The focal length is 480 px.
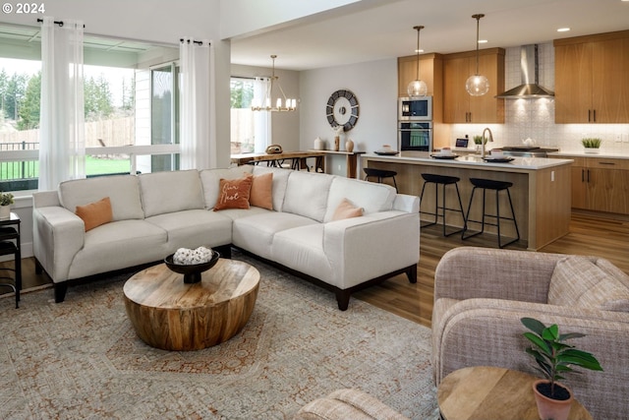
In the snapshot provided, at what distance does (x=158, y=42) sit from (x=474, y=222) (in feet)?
14.6

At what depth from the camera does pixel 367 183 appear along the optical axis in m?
4.26

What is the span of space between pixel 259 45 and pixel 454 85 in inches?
141

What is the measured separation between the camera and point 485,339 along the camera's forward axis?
1.81m

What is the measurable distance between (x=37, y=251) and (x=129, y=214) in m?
0.82

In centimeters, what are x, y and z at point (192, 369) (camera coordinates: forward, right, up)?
(268, -69, -89)

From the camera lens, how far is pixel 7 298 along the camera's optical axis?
3.75 meters

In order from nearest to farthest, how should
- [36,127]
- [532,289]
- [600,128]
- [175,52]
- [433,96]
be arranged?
[532,289] → [36,127] → [175,52] → [600,128] → [433,96]

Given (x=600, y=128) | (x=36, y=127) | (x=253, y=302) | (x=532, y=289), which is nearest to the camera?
(x=532, y=289)

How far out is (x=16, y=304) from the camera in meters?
3.57

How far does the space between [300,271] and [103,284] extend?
171cm

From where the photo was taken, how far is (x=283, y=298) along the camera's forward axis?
12.3 ft

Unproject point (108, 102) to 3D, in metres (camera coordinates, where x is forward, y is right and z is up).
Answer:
(5.34, -2.30, 1.20)

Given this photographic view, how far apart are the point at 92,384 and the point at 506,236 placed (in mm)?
4855

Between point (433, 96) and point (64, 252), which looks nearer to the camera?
point (64, 252)

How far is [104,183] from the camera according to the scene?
14.8 ft

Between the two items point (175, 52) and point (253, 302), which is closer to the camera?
point (253, 302)

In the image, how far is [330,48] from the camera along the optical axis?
8070 mm

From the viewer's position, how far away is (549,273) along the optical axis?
237 cm

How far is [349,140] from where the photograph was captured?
1025cm

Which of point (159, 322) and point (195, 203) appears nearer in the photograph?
point (159, 322)

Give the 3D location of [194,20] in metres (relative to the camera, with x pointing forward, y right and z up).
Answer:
(5.80, -1.46, 2.30)

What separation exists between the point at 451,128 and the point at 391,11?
4.08 m
